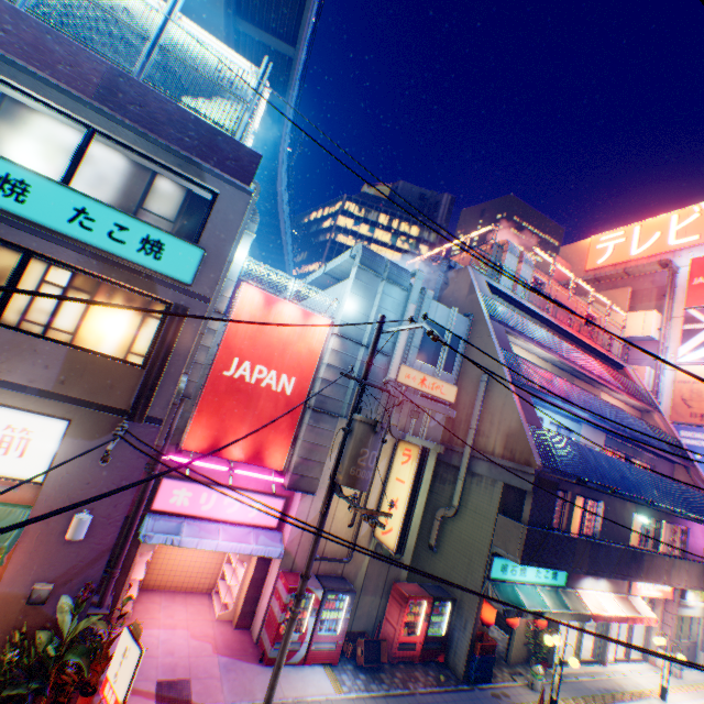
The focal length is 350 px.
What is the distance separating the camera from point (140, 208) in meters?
8.44

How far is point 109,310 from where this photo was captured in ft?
26.6

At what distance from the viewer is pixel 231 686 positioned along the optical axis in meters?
8.66

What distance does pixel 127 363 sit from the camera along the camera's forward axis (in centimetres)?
779

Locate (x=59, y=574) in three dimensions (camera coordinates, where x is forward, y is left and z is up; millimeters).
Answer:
(7051, 5850, -4462)

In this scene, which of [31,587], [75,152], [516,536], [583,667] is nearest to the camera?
[31,587]

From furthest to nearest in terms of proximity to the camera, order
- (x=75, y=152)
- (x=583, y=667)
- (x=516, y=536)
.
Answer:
(x=583, y=667)
(x=516, y=536)
(x=75, y=152)

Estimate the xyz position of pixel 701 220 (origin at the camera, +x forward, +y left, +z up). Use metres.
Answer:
(29.28, -29.05, 10.93)

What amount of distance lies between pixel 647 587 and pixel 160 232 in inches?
972

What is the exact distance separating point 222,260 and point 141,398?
3.72 m

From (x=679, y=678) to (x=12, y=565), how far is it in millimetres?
26863

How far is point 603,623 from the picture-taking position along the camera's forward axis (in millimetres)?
16031

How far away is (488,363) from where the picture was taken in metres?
15.4

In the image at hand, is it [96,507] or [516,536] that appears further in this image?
[516,536]

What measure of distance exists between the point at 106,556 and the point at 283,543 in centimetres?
497

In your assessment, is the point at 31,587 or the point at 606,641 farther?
the point at 606,641

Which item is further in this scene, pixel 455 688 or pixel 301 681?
pixel 455 688

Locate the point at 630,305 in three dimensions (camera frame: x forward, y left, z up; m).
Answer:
(31.83, -25.21, 4.23)

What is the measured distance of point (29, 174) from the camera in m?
6.99

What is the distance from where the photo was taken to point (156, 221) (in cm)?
859

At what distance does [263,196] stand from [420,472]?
31296 millimetres

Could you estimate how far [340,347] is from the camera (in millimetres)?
11516

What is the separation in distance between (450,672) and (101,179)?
1778 centimetres
